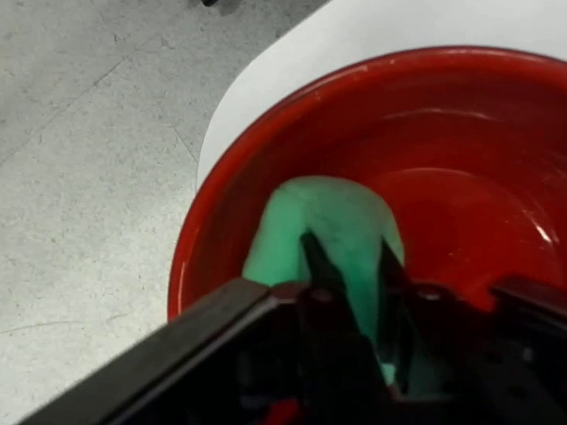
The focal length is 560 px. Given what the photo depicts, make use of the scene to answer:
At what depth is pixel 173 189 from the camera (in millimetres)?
732

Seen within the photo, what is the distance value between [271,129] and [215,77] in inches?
22.45

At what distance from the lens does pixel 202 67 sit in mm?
701

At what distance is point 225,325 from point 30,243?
0.756 metres

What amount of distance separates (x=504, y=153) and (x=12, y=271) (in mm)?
781

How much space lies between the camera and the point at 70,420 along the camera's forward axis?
0.290 ft

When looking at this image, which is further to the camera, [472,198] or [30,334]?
[30,334]

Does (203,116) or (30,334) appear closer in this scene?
(203,116)

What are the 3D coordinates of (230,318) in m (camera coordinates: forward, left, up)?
(0.118, 0.011, -0.022)

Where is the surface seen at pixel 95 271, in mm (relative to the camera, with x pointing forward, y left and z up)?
(770, 263, -82)

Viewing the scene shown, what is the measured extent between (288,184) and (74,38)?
0.661 metres

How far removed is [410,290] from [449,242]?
68mm

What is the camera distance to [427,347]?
0.372 ft

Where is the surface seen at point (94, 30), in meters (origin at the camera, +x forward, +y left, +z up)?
(0.722, 0.247, 0.238)

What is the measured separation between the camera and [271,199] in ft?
0.571

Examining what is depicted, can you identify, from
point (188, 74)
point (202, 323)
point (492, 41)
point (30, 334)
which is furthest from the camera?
point (30, 334)

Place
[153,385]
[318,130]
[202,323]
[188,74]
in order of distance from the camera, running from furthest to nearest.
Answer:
[188,74], [318,130], [202,323], [153,385]

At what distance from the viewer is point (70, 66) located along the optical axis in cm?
73.6

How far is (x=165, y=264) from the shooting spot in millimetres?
748

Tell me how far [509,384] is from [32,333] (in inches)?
32.67

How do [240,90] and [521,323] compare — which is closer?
[521,323]

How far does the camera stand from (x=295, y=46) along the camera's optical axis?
0.233 m

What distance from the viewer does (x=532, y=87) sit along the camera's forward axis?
5.53 inches
